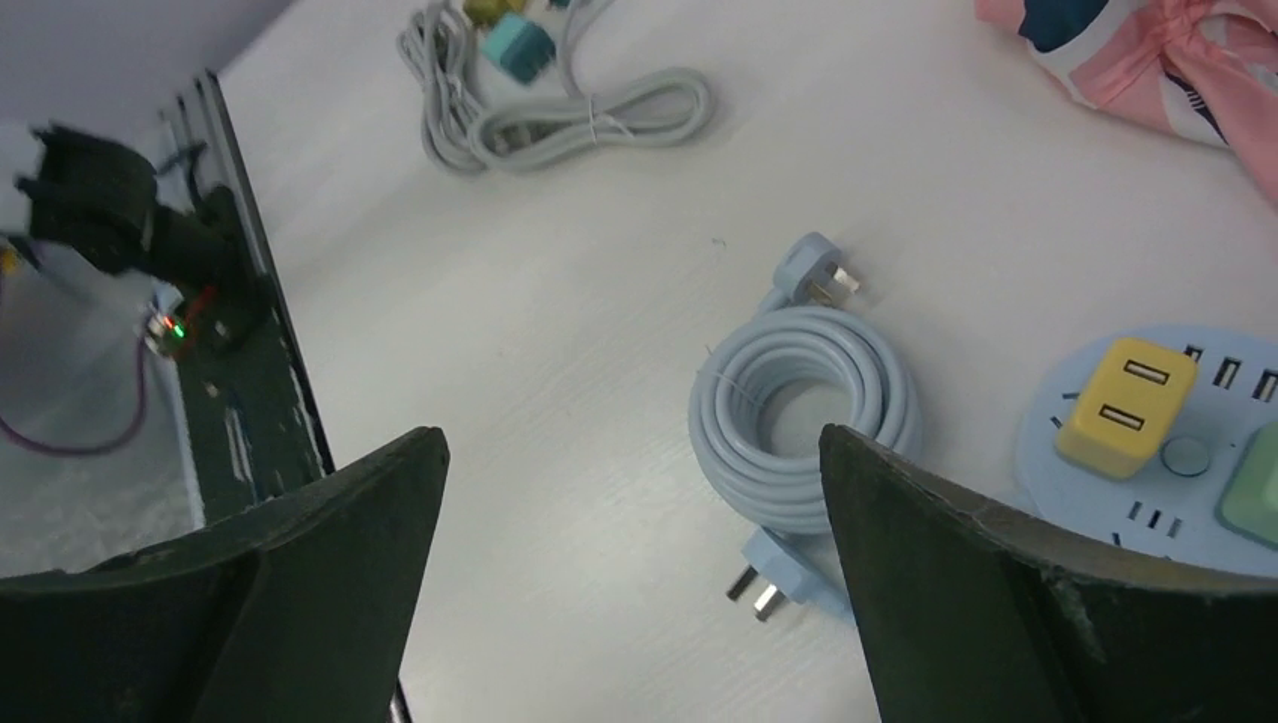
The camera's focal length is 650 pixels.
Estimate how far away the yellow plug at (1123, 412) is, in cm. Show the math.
True span ≈ 4.9 cm
Edge pixels: (1094, 470), (1159, 345)
Span in pixels = sqrt((1159 - 1094)^2 + (470 - 345)^2) = 141 px
Depth = focal length * true span / span in pixels = 650 * 4.9 / 141 = 22.6 cm
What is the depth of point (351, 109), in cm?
60.1
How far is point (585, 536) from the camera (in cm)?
36.4
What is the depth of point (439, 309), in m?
0.469
